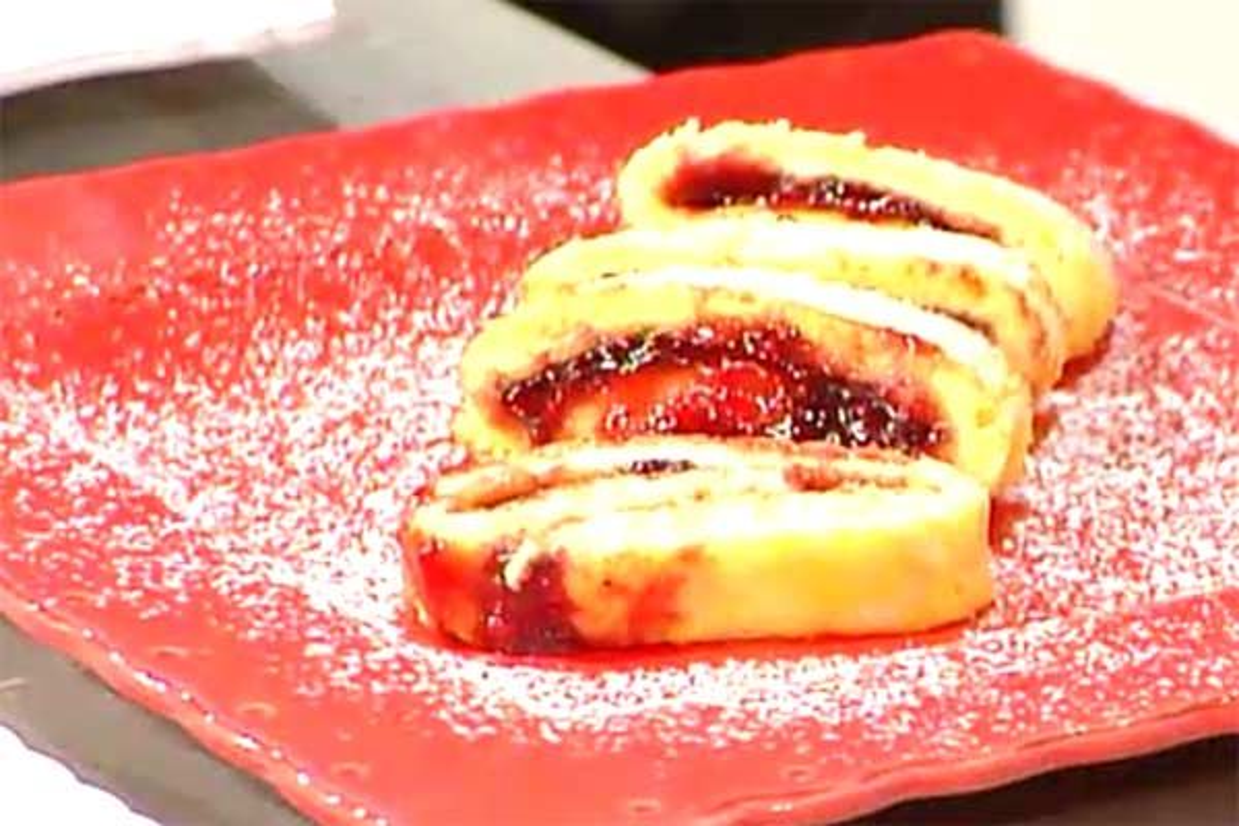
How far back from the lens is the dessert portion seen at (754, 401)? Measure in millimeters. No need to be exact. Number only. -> 762
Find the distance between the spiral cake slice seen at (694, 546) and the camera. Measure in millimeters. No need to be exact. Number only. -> 717
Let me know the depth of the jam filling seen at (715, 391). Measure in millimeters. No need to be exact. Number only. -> 764
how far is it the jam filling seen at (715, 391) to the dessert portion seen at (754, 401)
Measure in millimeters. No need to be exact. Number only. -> 6
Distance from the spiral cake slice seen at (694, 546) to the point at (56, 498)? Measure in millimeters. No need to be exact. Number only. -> 103
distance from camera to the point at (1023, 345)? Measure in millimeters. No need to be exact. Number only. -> 793
